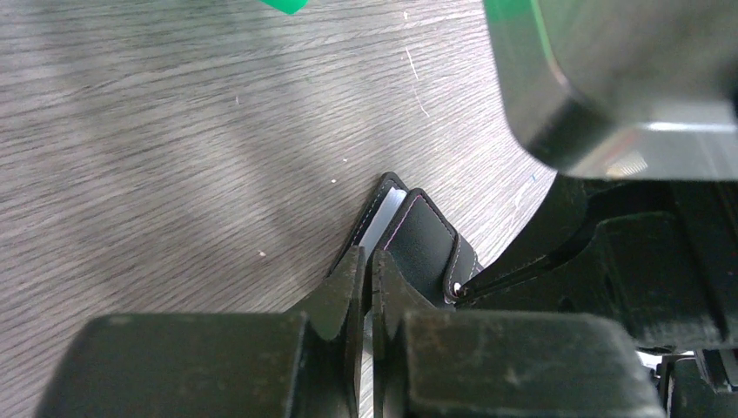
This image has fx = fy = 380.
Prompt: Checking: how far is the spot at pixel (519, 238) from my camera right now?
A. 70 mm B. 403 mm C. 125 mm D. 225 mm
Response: C. 125 mm

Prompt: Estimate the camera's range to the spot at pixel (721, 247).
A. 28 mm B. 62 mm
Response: B. 62 mm

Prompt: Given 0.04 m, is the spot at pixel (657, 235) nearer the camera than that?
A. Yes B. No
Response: B. No

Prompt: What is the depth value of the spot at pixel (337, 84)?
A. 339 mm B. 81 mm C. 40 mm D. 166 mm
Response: D. 166 mm

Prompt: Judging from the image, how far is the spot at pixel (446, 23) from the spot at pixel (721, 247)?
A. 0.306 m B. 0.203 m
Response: B. 0.203 m

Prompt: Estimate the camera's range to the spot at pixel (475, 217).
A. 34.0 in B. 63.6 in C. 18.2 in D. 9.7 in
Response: D. 9.7 in

